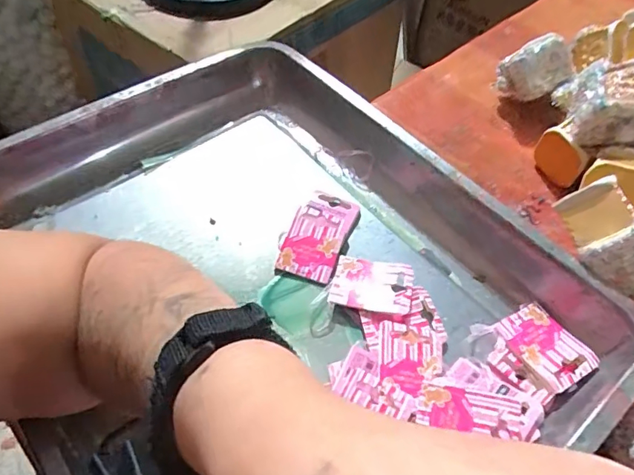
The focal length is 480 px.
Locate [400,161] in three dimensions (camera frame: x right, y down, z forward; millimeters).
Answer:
(73, -67, 423)

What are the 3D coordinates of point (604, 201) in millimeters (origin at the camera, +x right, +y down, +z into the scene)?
(203, -25, 342)

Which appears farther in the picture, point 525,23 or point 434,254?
point 525,23

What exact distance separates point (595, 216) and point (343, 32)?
3.055ft

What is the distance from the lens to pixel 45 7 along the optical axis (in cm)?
130.3

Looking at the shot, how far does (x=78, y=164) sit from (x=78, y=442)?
0.24 m

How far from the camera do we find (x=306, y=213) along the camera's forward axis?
0.41 meters

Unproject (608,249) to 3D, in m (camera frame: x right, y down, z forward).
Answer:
(0.200, 0.008, 0.331)

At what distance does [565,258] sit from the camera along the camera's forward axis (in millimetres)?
351

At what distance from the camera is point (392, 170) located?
0.43 meters

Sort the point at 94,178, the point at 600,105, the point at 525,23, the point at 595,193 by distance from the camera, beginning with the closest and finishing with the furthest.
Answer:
1. the point at 595,193
2. the point at 600,105
3. the point at 94,178
4. the point at 525,23

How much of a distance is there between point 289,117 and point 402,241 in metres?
0.19

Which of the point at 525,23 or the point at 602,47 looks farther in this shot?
the point at 525,23

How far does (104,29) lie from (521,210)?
2.991ft

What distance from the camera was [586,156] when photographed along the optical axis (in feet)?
1.42

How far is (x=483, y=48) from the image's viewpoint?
610 mm

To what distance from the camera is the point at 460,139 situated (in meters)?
0.49

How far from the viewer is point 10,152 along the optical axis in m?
0.40

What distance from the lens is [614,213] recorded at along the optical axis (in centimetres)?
33.8

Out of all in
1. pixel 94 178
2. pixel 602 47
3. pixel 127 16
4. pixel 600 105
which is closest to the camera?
pixel 600 105

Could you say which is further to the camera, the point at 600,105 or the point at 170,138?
the point at 170,138

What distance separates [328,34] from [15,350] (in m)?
1.02

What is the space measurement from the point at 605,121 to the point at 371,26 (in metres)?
0.91
